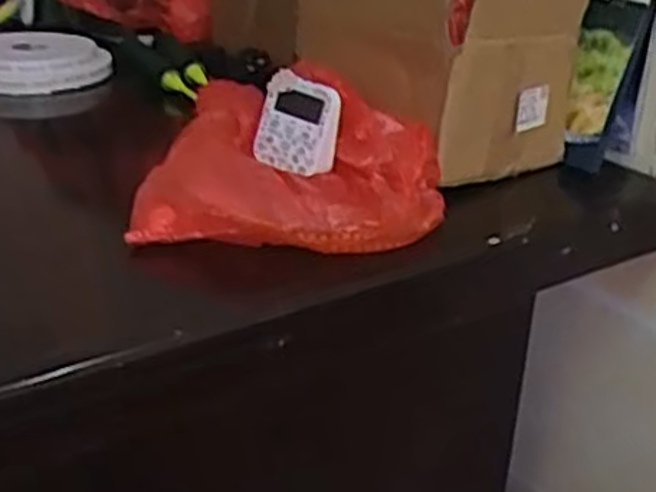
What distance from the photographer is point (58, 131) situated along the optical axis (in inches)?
43.19

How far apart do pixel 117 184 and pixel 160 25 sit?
8.54 inches

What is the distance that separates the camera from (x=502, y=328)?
2.660ft

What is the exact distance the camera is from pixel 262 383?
0.670m

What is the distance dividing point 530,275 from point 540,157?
0.517 feet

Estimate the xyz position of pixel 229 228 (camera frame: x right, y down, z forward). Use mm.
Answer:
(-74, -14, 692)

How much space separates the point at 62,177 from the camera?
129.1cm

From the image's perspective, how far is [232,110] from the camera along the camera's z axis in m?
0.832

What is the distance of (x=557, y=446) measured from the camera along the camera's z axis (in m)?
1.074

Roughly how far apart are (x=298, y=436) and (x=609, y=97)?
442 mm

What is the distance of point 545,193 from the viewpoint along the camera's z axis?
0.891m

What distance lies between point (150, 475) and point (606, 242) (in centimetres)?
44.5

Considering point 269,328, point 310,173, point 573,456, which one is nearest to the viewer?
point 269,328

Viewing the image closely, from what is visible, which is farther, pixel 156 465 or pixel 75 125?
pixel 75 125

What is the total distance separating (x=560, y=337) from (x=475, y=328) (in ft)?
0.774

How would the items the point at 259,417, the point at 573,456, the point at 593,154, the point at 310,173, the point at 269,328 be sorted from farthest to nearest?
the point at 573,456 > the point at 593,154 > the point at 310,173 > the point at 259,417 > the point at 269,328

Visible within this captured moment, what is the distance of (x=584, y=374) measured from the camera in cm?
99.8

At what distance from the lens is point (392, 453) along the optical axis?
82.5 cm

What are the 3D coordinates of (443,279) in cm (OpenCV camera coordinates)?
(9.0, 2.6, 70.9)

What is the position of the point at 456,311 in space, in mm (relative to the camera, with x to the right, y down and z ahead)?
(107, 54, 756)

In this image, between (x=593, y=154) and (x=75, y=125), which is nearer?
(x=593, y=154)

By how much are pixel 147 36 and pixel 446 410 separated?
0.618 meters

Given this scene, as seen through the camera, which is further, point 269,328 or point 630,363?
point 630,363
